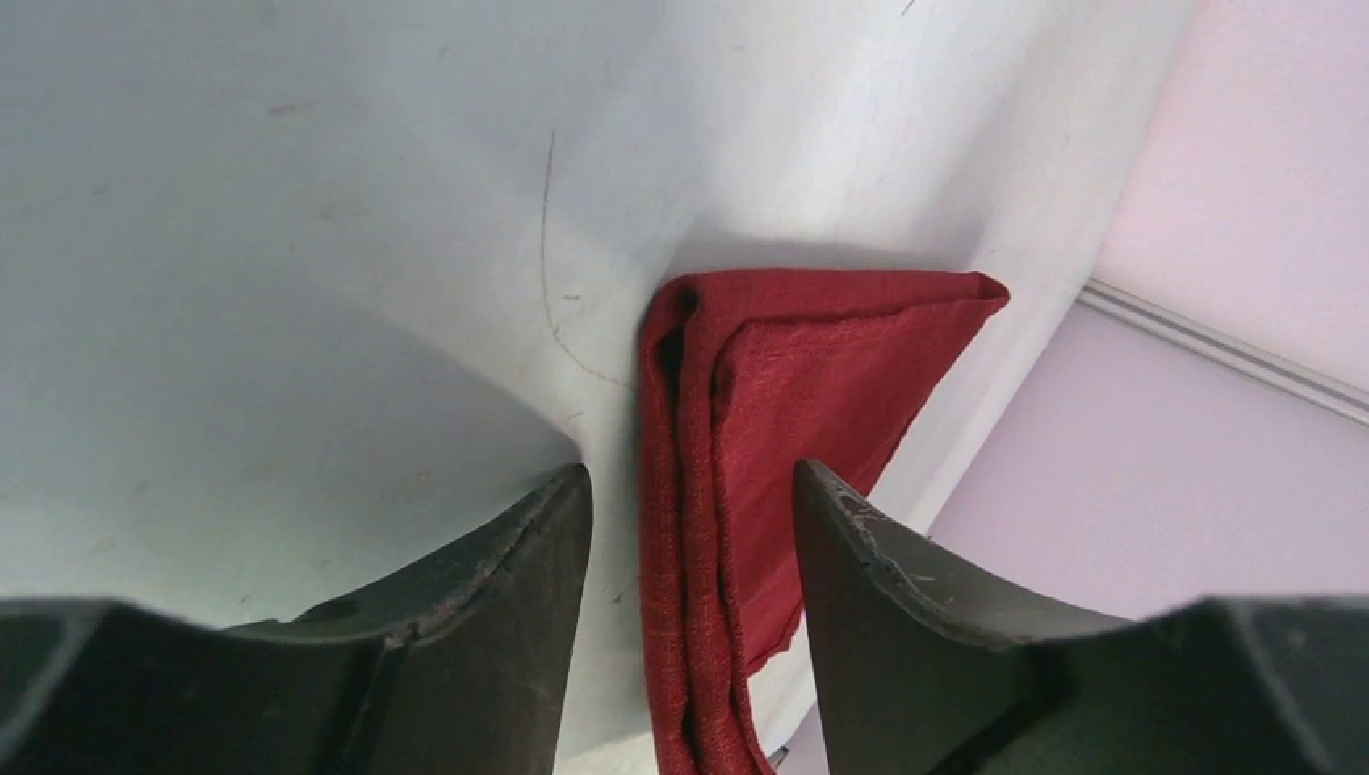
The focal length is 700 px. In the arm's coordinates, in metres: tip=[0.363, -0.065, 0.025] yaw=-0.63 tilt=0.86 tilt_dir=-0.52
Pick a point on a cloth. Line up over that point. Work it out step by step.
Cloth: pixel (796, 359)
Where the gripper would land: (680, 473)
Gap right in the picture ≈ 0.048 m
Gap up in the picture ≈ -0.003 m
Picture right, in the arm's axes = (cos(yaw), sin(yaw)) = (cos(-0.63), sin(-0.63)) = (0.808, -0.589)
Picture up, in the arm's axes = (-sin(yaw), cos(yaw)) = (0.589, 0.808)
Move = gap right × picture right + gap up × picture up = 0.048 × (0.808, -0.589) + (-0.003) × (0.589, 0.808) = (0.037, -0.031) m
Target = tip + move = (0.363, -0.065) + (0.037, -0.031) = (0.400, -0.096) m
Length of the move = √(0.037² + (-0.031)²) = 0.048 m
Already lined up (within 0.02 m)? 0.048 ≥ 0.02, so no
